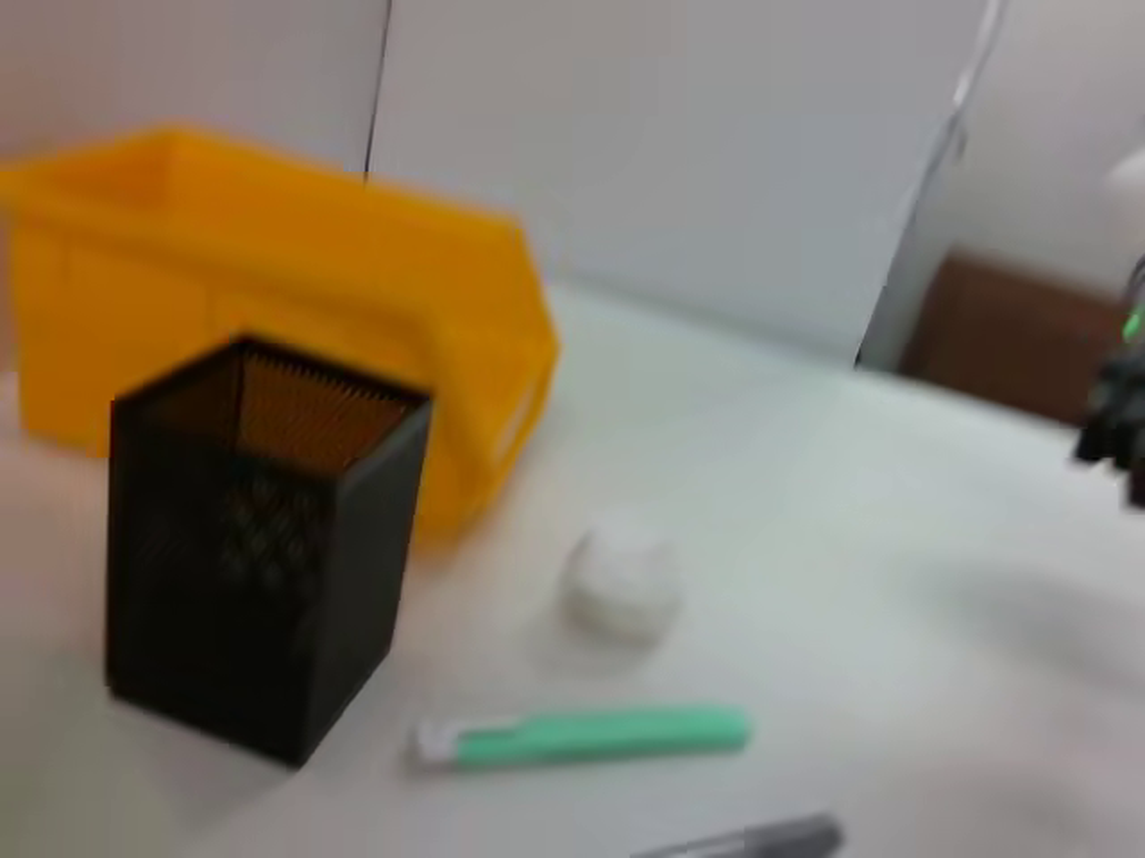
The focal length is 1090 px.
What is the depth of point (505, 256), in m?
0.53
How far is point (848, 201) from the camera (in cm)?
77.7
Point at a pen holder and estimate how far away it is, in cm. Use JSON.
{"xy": [260, 538], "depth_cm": 31.2}
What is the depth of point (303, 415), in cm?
37.5
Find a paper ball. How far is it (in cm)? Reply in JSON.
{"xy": [625, 580], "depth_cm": 43.8}
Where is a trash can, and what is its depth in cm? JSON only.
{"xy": [288, 295], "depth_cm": 41.7}
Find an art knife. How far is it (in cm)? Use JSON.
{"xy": [582, 733], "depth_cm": 37.4}
